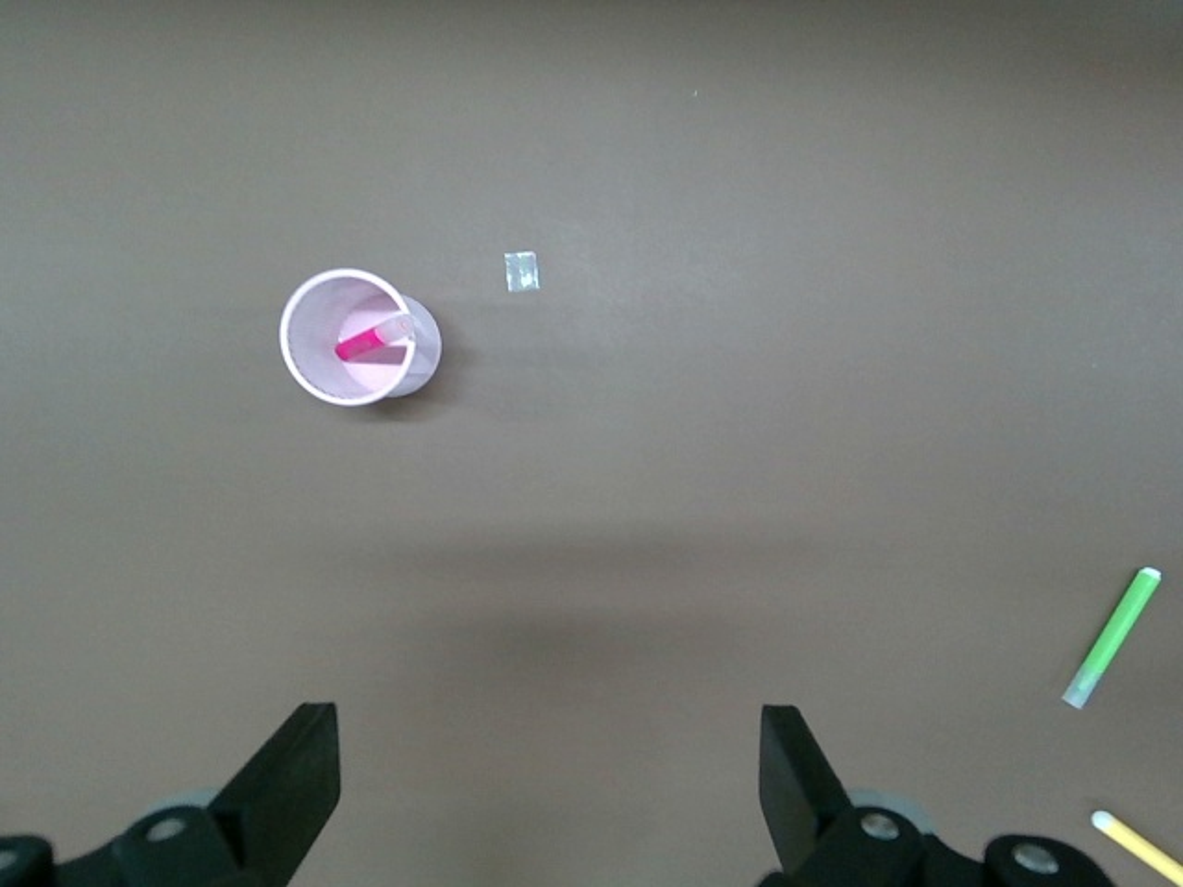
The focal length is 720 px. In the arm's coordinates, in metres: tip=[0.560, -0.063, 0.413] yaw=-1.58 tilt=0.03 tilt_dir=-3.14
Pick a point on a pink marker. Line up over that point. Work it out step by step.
Pink marker: at (396, 328)
Where the gripper would land: (584, 467)
Error right in the image ≈ -0.121 m
Error up in the image ≈ 0.110 m
Image right, in the arm's axes = (cos(yaw), sin(yaw)) = (cos(-1.58), sin(-1.58)) = (-0.009, -1.000)
Image up, in the arm's axes = (-sin(yaw), cos(yaw)) = (1.000, -0.009)
Move = error right · image right + error up · image up = -0.121 · (-0.009, -1.000) + 0.110 · (1.000, -0.009) = (0.111, 0.120) m
Goal = tip + move = (0.560, -0.063) + (0.111, 0.120) = (0.671, 0.057) m
Length of the move = √(0.111² + 0.120²) = 0.163 m
Lined up already (within 0.02 m)? 0.163 ≥ 0.02, so no
